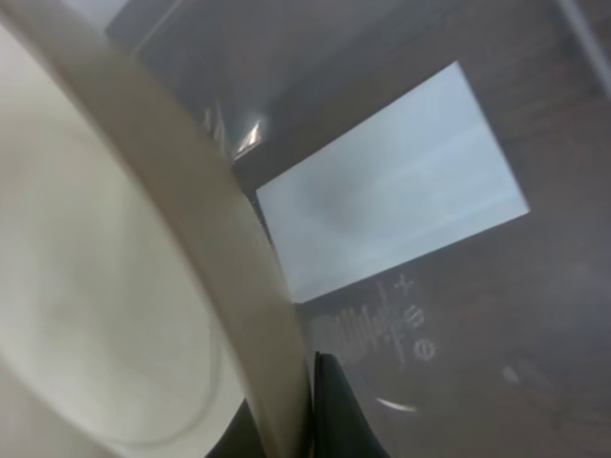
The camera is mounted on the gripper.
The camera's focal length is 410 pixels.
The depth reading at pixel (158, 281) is 11.6 centimetres.
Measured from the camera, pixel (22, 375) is 14.4 centimetres away.
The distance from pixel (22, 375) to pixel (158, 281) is 7.7 centimetres.
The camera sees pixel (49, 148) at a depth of 10.9 centimetres.
